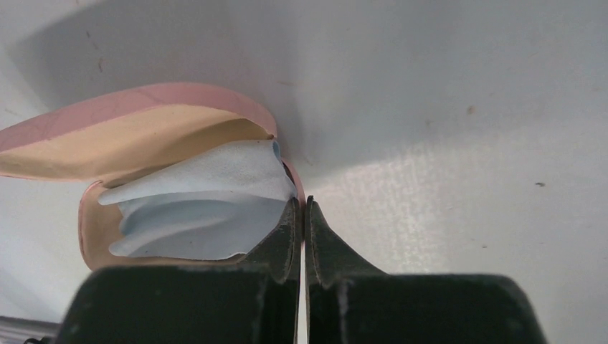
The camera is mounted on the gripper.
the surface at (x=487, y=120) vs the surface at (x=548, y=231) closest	the surface at (x=487, y=120)
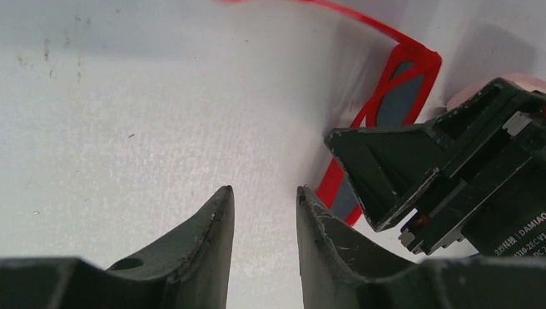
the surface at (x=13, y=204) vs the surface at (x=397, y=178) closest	the surface at (x=13, y=204)
